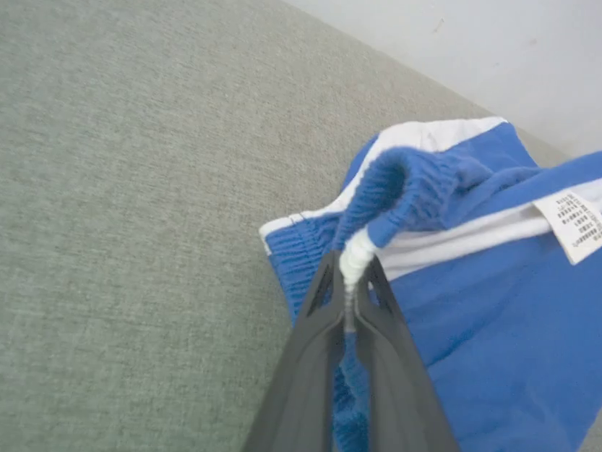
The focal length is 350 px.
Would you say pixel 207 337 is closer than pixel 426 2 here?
Yes

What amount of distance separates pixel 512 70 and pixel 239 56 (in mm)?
430

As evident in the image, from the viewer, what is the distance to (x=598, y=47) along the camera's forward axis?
41.6 centimetres

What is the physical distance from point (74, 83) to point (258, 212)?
0.332ft

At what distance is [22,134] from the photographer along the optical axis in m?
0.159

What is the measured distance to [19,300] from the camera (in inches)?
5.17

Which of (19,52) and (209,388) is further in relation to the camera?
(19,52)

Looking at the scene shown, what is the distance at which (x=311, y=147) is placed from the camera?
0.691 feet

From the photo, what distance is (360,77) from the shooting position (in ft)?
0.909

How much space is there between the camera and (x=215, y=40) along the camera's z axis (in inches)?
9.03

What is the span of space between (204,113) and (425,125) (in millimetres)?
156

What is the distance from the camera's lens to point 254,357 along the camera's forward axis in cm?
14.5

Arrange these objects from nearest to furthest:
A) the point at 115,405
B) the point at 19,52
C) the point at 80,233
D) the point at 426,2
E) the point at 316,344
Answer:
the point at 316,344 → the point at 115,405 → the point at 80,233 → the point at 19,52 → the point at 426,2

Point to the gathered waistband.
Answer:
(407, 176)

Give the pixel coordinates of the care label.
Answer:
[574,226]

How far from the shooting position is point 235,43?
0.236 m

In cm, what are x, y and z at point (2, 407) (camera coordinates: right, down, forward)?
(-9.0, 5.5, 11.8)

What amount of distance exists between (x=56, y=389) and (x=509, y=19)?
54.7 cm

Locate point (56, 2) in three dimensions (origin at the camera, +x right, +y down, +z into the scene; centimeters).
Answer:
(-12.6, -11.6, 20.2)
